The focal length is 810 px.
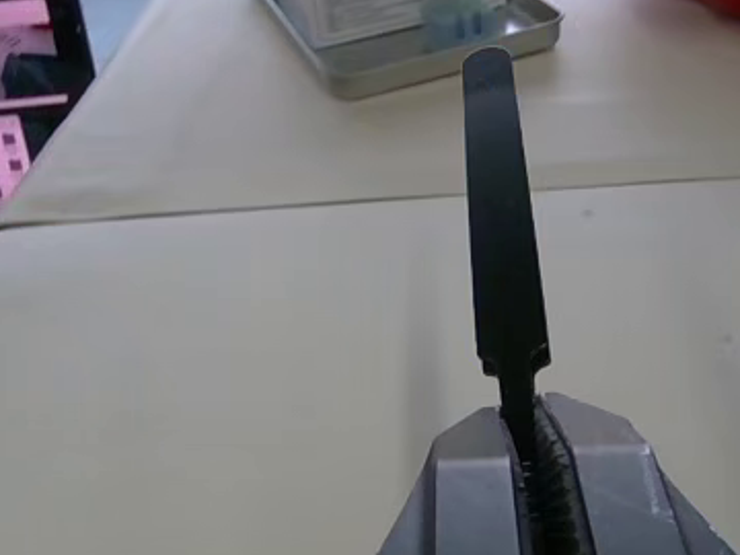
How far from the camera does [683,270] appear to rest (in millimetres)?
210

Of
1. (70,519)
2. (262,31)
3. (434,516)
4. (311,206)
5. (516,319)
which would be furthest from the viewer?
(262,31)

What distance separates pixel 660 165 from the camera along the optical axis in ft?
0.83

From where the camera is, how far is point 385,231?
246mm

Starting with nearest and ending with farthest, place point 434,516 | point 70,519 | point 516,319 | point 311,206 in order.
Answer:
point 434,516 < point 516,319 < point 70,519 < point 311,206

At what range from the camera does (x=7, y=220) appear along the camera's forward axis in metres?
0.28

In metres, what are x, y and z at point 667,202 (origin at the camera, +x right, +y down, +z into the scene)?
(0.088, -0.022, 0.237)

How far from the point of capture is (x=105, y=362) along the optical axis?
0.706 ft

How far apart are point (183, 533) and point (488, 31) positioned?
247mm

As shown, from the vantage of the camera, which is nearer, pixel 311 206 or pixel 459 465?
pixel 459 465

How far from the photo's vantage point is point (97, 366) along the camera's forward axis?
214 mm

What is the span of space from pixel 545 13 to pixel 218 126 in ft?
0.46

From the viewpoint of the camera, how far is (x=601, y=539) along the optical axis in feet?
0.21

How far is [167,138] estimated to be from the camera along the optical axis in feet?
1.04

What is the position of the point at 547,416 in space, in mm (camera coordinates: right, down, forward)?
(19, 15, 87)

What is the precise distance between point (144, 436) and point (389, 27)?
0.22 m

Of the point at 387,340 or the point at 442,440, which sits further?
the point at 387,340

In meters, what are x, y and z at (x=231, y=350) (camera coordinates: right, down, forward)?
(-0.035, 0.019, 0.211)

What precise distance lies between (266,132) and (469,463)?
0.815 feet

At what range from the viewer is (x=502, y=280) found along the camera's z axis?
10.1 cm

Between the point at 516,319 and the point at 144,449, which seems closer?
the point at 516,319

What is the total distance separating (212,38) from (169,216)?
15.4 centimetres

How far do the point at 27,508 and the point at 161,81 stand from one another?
22.6 cm
